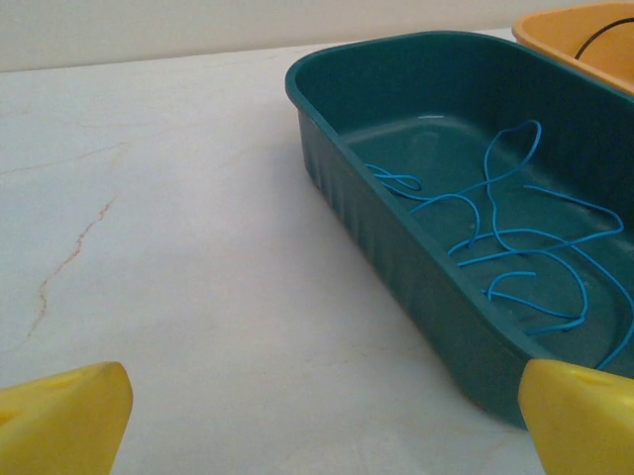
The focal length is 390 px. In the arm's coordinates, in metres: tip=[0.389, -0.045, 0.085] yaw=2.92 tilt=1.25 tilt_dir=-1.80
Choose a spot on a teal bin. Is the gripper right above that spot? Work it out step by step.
Teal bin: at (414, 104)
Spot straight below the gripper: (321, 468)
Gap right in the image ≈ 0.071 m
Gap up in the image ≈ 0.236 m
Image right, in the arm's axes = (cos(yaw), sin(yaw)) = (cos(2.92), sin(2.92)) = (-0.976, 0.220)
Image up, in the arm's axes = (-sin(yaw), cos(yaw)) = (-0.220, -0.976)
Move = gap right × image right + gap up × image up = 0.071 × (-0.976, 0.220) + 0.236 × (-0.220, -0.976) = (-0.121, -0.215) m
New position = tip + move = (0.389, -0.045) + (-0.121, -0.215) = (0.268, -0.260) m
Distance to move = √((-0.121)² + (-0.215)²) = 0.247 m
Lined up (within 0.02 m)? 0.247 ≥ 0.02, so no
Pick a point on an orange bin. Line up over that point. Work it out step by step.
Orange bin: at (558, 34)
Spot straight below the gripper: (321, 468)
Gap right in the image ≈ 0.192 m
Gap up in the image ≈ 0.298 m
Image right, in the arm's axes = (cos(yaw), sin(yaw)) = (cos(2.92), sin(2.92)) = (-0.976, 0.220)
Image up, in the arm's axes = (-sin(yaw), cos(yaw)) = (-0.220, -0.976)
Move = gap right × image right + gap up × image up = 0.192 × (-0.976, 0.220) + 0.298 × (-0.220, -0.976) = (-0.253, -0.249) m
New position = tip + move = (0.389, -0.045) + (-0.253, -0.249) = (0.136, -0.294) m
Distance to move = √((-0.253)² + (-0.249)²) = 0.355 m
Lined up before the move (within 0.02 m)? 0.355 ≥ 0.02, so no
